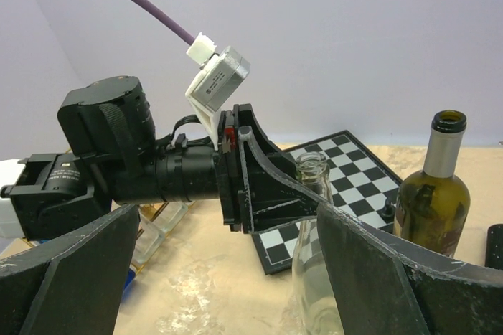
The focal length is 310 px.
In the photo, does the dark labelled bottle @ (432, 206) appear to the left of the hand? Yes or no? no
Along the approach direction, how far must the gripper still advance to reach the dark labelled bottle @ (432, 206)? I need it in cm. roughly 12.6 cm
